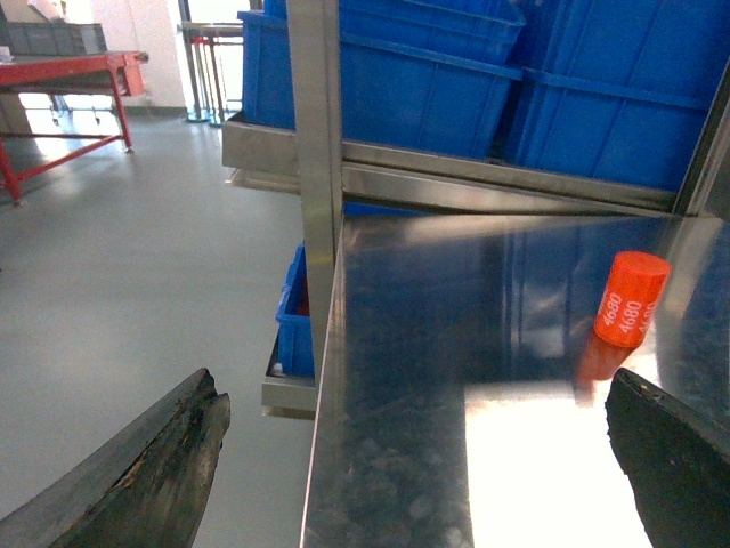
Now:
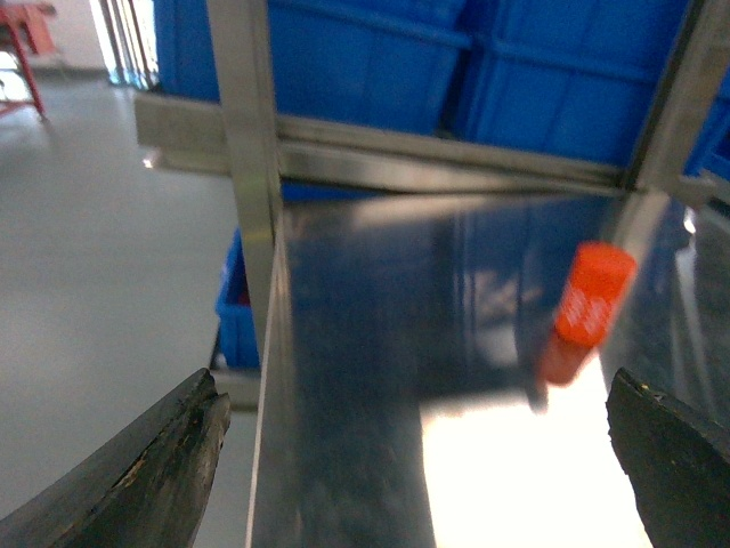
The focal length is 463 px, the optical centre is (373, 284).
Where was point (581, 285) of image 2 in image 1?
[617, 290]
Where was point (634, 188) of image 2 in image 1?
[687, 213]
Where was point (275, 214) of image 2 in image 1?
[337, 228]
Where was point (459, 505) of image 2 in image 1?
[495, 468]
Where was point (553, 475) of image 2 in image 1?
[585, 452]
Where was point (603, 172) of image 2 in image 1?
[655, 198]
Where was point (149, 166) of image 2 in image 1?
[230, 185]
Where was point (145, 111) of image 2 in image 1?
[230, 135]
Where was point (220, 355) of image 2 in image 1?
[277, 362]
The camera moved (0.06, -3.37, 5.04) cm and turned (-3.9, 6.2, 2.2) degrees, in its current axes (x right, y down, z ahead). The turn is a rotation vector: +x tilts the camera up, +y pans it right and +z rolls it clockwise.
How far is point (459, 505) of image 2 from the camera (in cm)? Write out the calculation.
Same point in image 1: (495, 468)
Lens distortion: small
Corrected for the turn = (495, 468) rotated by (3.9, -6.2, -2.2) degrees = (447, 425)
Shift in y = 425 - 505 = -80 px
Pixels from centre = 425 - 284 = 141 px
Depth = (focal length × move down - pixels from centre × move ahead) / shift = (463 × (-3.37) - 141 × 5.04) / (-80) = (-1560.31 - 710.64) / (-80) = -2270.95 / (-80) = 28.4 cm
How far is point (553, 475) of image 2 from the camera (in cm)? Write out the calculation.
Same point in image 1: (585, 452)
Lens distortion: small
Corrected for the turn = (585, 452) rotated by (3.9, -6.2, -2.2) degrees = (529, 404)
Shift in y = 404 - 475 = -71 px
Pixels from centre = 404 - 284 = 120 px
Depth = (focal length × move down - pixels from centre × move ahead) / shift = (463 × (-3.37) - 120 × 5.04) / (-71) = (-1560.31 - 604.8) / (-71) = -2165.11 / (-71) = 30.5 cm
